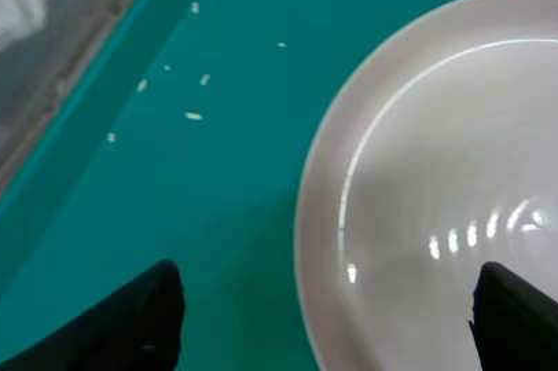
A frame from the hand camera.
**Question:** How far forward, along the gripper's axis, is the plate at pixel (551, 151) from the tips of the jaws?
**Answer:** about 80 mm

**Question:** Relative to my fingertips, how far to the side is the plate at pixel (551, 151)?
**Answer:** right 86 mm

